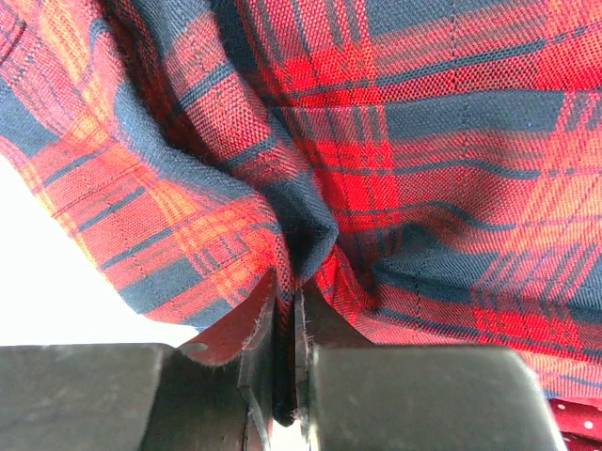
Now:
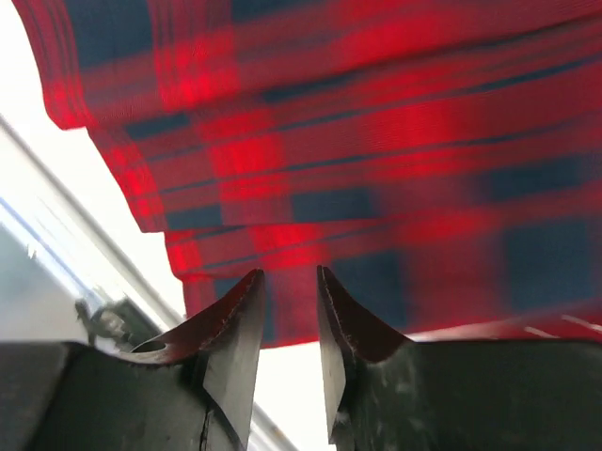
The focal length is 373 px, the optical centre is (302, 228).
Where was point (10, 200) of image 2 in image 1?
out of view
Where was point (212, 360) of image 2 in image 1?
on the gripper
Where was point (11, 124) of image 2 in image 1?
out of view
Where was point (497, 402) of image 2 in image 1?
on the gripper
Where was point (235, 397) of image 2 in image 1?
on the gripper
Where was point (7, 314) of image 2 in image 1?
out of view
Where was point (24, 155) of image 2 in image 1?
out of view
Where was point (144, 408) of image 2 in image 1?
on the gripper
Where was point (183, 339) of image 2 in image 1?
on the gripper
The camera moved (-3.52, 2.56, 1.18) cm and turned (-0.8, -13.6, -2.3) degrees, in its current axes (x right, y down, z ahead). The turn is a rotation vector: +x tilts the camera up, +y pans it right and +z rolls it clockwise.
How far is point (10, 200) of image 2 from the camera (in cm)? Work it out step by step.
Match in image 1: out of view, so can't triangulate
Estimated depth ~ 32.6 cm
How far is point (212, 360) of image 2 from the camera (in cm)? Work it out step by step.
Match in image 1: it moves with the camera, so can't triangulate
Estimated depth ~ 6.6 cm
